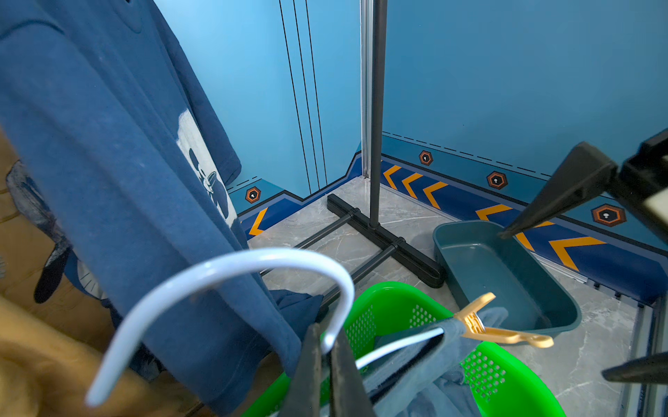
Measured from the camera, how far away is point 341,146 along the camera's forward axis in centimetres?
81.3

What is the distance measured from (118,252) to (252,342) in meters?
0.117

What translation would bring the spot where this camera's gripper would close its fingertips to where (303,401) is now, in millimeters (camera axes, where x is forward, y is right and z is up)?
(-38, -6, 5)

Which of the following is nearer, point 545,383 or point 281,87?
point 545,383

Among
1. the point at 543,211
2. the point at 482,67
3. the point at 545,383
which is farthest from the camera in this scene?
the point at 482,67

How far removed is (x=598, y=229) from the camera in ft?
1.589

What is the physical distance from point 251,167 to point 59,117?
21.86 inches

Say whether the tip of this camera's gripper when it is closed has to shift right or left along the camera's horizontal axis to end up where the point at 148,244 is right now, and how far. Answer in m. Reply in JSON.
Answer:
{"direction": "left", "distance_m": 0.090}

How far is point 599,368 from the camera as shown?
1.191 feet

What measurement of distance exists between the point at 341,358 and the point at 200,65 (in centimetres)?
56.3

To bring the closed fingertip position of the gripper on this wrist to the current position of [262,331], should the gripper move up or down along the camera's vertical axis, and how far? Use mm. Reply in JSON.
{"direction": "down", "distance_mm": 24}

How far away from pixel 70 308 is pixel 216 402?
0.512 ft

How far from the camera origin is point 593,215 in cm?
48.2

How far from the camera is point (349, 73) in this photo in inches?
28.26

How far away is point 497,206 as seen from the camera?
623 mm

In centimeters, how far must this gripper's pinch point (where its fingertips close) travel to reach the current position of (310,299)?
37.4

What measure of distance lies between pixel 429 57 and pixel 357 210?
1.360 feet

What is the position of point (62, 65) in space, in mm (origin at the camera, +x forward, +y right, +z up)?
(80, -91, 45)

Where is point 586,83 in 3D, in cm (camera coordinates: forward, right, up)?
(41.7, 46.3, 20.2)

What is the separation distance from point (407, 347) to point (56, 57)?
0.211 m

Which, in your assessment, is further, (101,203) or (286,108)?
(286,108)

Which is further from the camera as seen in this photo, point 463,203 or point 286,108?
point 463,203

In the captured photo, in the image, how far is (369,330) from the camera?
40.8 centimetres

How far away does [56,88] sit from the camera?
0.080 meters

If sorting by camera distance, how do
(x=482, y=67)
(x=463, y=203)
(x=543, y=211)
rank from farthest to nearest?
1. (x=463, y=203)
2. (x=482, y=67)
3. (x=543, y=211)

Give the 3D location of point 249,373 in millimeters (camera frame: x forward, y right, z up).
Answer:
(193, -64, -131)

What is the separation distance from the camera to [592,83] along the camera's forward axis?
411 millimetres
